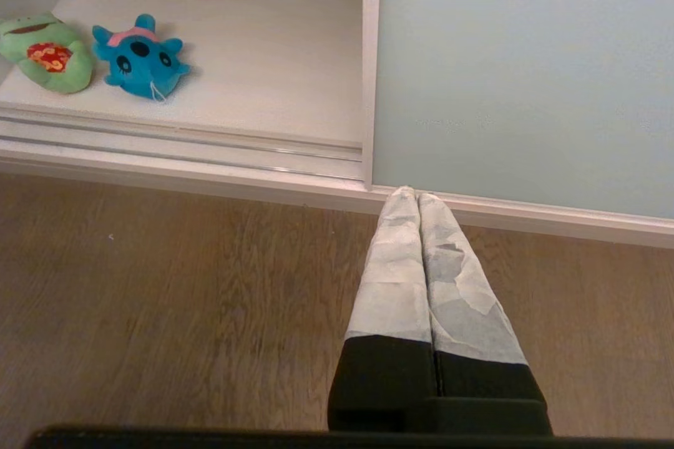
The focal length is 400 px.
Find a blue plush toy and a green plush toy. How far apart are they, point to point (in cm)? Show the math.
Blue plush toy: pixel (146, 69), depth ≈ 72.2 cm
Green plush toy: pixel (41, 45), depth ≈ 73.3 cm
Gap across the image ≈ 20.6 cm
Depth gap = 73.3 - 72.2 = 1.1 cm
Total distance = sqrt(gap across the image^2 + depth gap^2) = sqrt(20.6^2 + 1.1^2) = 20.6 cm
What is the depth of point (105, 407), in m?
0.630
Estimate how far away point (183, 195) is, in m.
0.788
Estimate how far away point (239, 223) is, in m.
0.770
